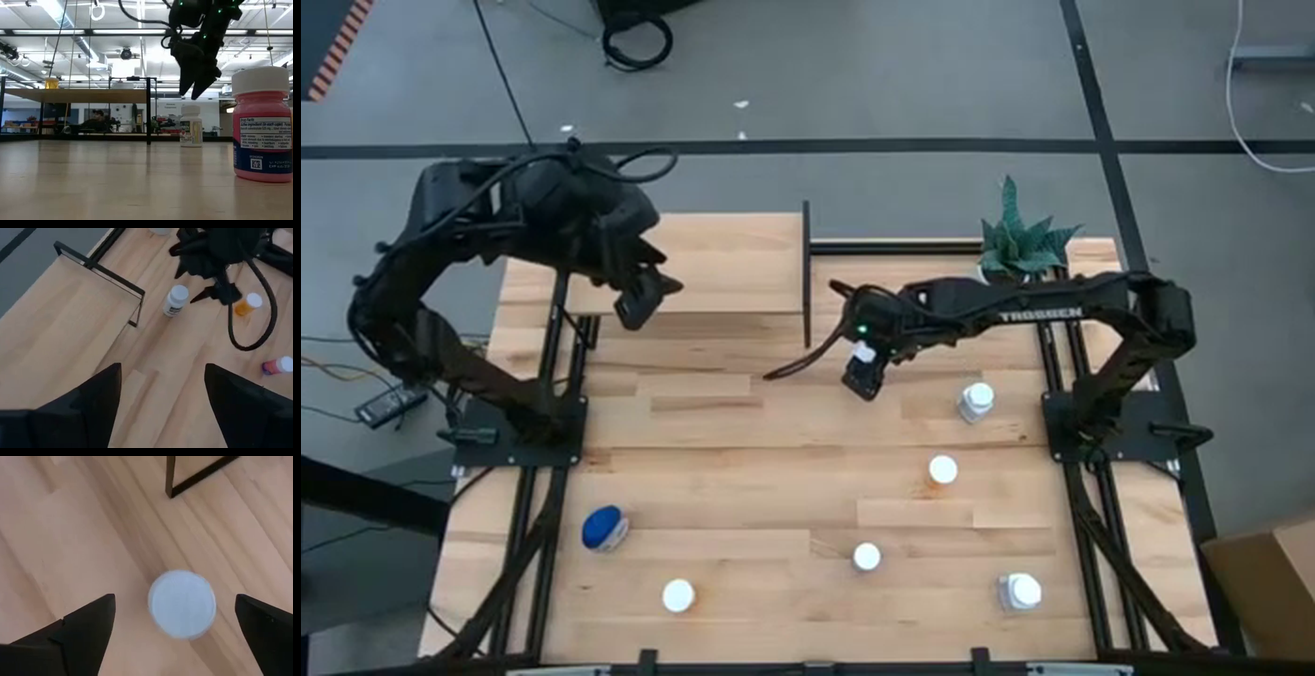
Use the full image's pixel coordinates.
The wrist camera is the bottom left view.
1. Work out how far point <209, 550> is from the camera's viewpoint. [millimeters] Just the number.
222
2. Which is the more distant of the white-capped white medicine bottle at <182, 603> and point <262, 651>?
white-capped white medicine bottle at <182, 603>
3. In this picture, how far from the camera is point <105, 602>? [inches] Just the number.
3.6
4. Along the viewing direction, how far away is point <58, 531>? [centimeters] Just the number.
23.3
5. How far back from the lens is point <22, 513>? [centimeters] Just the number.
23.7
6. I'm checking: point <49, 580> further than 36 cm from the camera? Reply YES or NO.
NO
